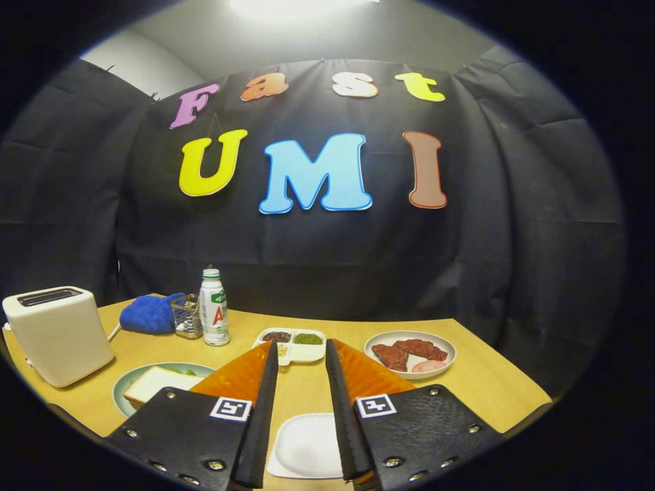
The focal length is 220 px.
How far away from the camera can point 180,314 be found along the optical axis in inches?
17.27

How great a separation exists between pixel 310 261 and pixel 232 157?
52.6 cm

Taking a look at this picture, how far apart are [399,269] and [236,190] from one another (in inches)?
24.19

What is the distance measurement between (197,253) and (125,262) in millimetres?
516

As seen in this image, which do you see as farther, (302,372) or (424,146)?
(424,146)

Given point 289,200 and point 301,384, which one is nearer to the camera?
point 301,384

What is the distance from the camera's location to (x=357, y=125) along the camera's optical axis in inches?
26.00

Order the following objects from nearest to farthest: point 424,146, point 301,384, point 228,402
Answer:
1. point 228,402
2. point 301,384
3. point 424,146

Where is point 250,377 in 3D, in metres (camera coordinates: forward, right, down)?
(0.088, -0.036, 0.075)

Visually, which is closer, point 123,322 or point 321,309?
point 123,322

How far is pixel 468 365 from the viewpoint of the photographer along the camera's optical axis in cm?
32.4

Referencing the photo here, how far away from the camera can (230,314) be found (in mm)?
641

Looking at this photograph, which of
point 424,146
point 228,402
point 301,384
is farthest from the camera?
point 424,146

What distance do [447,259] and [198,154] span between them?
103.1 centimetres

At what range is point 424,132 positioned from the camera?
63.9 cm

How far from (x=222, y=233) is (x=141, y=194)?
0.557 m

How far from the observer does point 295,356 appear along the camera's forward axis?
401 mm

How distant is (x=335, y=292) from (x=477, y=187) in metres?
0.647

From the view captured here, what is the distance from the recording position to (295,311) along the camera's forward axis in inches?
26.53

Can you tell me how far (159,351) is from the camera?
1.087 feet

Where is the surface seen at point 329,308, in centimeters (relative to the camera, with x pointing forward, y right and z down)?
(66.8, 1.0, 22.3)

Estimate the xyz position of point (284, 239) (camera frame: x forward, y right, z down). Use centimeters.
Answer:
(67.6, -13.2, -2.3)

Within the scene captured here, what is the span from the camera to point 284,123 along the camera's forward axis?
0.693 meters
